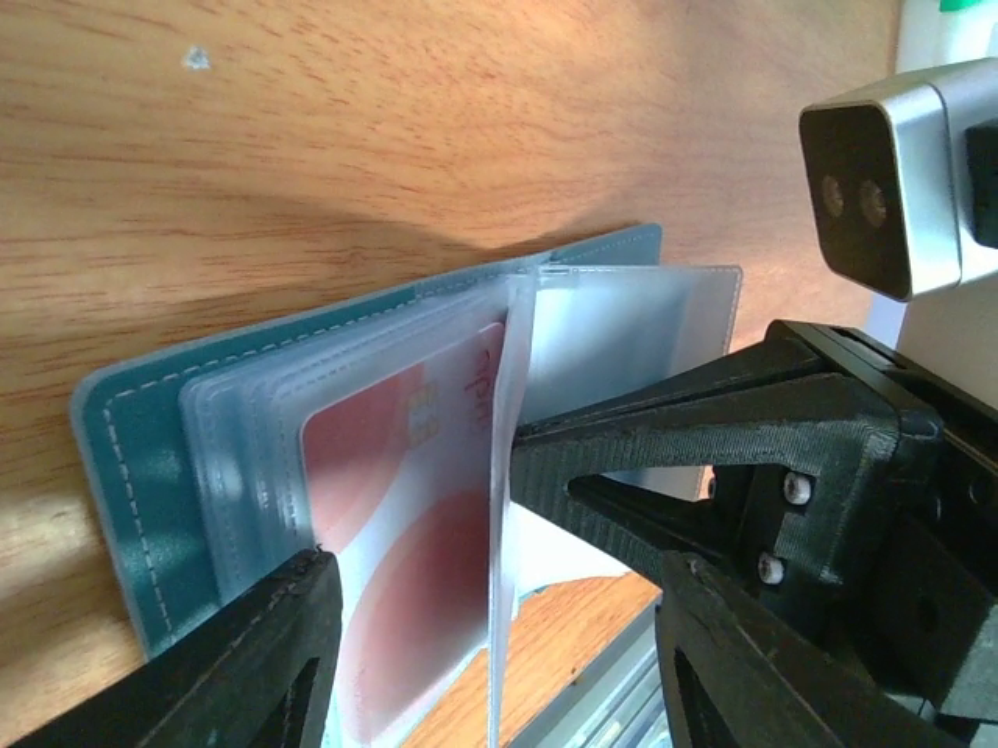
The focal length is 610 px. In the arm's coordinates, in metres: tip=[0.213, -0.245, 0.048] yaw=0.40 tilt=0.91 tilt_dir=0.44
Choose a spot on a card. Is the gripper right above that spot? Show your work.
Card: pixel (396, 452)
Spot straight below the gripper: (376, 515)
Gap right in the image ~ 0.007 m
Gap up in the image ~ 0.010 m
Image right, in the arm's axes = (cos(yaw), sin(yaw)) = (cos(0.40), sin(0.40)) = (0.921, 0.389)
Image up, in the arm's axes = (-sin(yaw), cos(yaw)) = (-0.389, 0.921)
Move = gap right * image right + gap up * image up = 0.007 * (0.921, 0.389) + 0.010 * (-0.389, 0.921) = (0.003, 0.012) m
Target = tip + move = (0.213, -0.245) + (0.003, 0.012) = (0.216, -0.233) m
Length of the move = sqrt(0.003**2 + 0.012**2) = 0.012 m
Lined up (within 0.02 m)? 0.012 < 0.02, so yes
